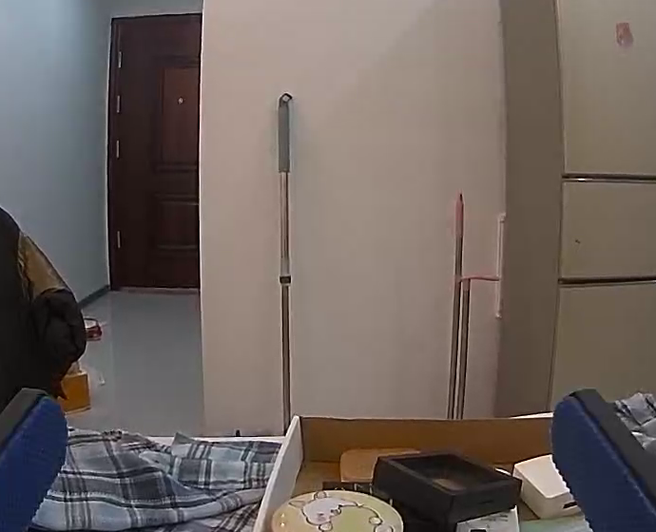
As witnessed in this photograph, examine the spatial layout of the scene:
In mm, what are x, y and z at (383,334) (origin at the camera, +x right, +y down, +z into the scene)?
(172, 214, 1797)

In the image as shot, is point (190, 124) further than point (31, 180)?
Yes

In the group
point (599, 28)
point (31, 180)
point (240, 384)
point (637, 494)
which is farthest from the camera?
point (31, 180)

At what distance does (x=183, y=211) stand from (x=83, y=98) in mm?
1133

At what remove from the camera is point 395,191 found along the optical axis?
1.744 m

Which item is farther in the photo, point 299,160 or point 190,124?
point 190,124

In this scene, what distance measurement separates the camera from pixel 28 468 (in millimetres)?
92

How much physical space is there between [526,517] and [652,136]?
1214 mm

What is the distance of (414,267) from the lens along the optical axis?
1.773m

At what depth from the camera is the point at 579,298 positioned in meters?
1.319

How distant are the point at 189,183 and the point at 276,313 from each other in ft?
8.932

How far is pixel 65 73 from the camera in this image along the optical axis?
11.020 ft

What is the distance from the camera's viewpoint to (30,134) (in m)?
2.946

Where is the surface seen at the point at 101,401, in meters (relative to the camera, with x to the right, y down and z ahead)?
(-0.945, 0.581, 2.285)

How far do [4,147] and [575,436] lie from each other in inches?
123.27

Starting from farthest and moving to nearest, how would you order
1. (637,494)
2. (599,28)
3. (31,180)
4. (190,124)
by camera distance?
(190,124) → (31,180) → (599,28) → (637,494)

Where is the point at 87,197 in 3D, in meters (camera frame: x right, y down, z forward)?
(-1.704, -0.473, 3.890)

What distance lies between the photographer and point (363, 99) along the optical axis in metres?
1.706

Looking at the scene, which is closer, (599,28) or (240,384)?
(599,28)

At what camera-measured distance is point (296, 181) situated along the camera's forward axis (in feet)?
5.694

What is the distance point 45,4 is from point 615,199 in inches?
126.56

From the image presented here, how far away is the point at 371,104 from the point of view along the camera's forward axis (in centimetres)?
170.9

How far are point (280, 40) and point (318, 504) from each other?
1.605 metres
